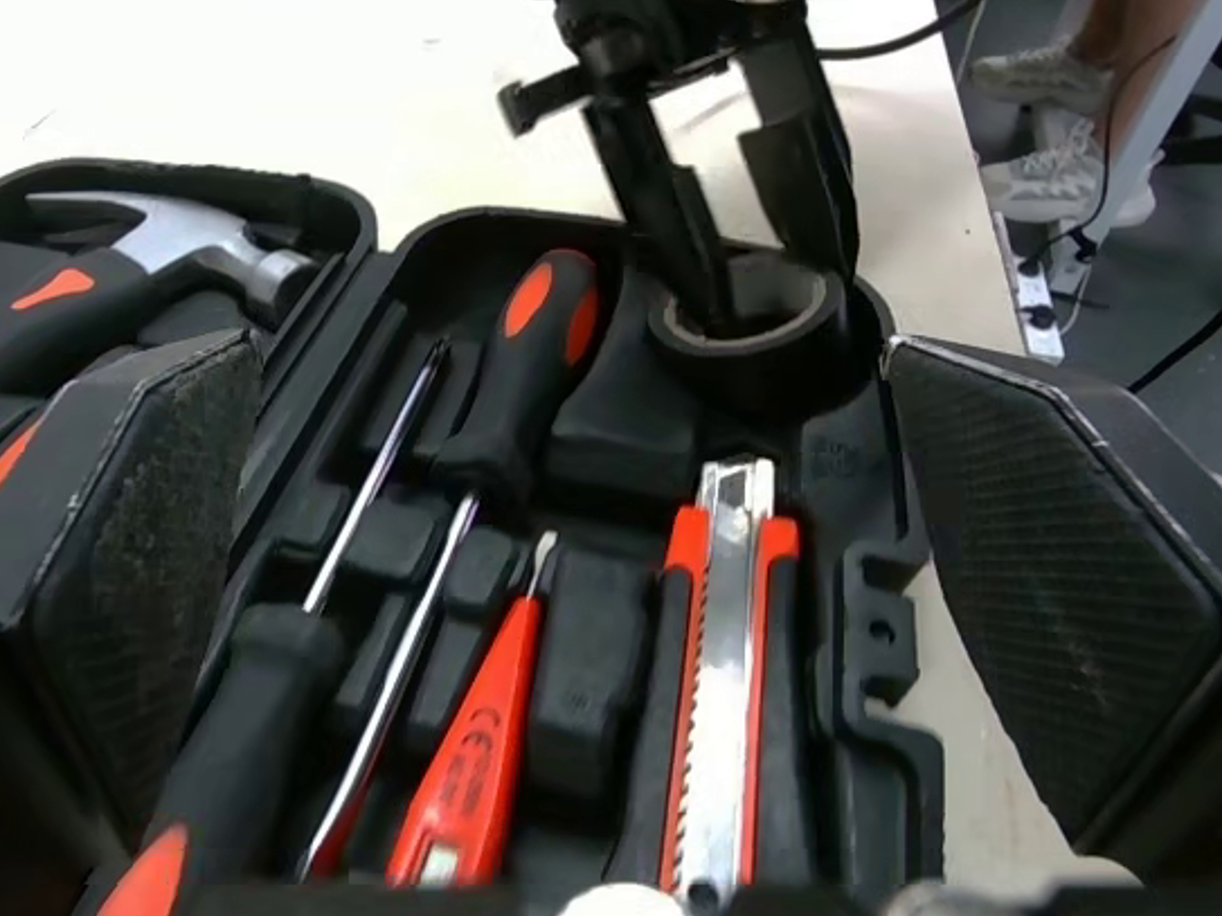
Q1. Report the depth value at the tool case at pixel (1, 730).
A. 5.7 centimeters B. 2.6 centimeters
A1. A

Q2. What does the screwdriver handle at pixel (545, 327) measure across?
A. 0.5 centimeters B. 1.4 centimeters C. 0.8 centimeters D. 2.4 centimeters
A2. D

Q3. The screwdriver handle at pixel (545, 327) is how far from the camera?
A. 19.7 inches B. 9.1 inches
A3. B

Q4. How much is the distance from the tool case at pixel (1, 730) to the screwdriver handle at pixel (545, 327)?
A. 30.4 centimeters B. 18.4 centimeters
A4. B

